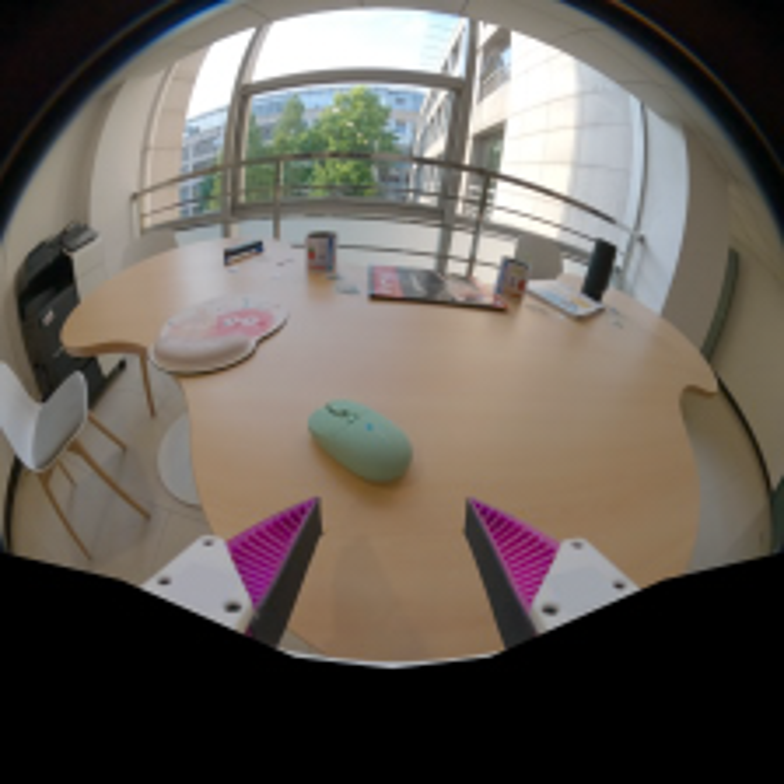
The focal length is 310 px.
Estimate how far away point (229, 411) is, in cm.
28.9
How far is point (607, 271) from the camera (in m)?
0.741
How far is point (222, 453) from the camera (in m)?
0.248
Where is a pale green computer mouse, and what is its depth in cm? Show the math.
Pixel: (358, 435)
Opposite edges: (339, 462), (384, 417)
Apparent size = √((384 - 339)² + (462 - 417)²) = 64 px
True size ≈ 5.3 cm
Distance = focal length × true size / apparent size = 310 × 5.3 / 64 = 25.7 cm
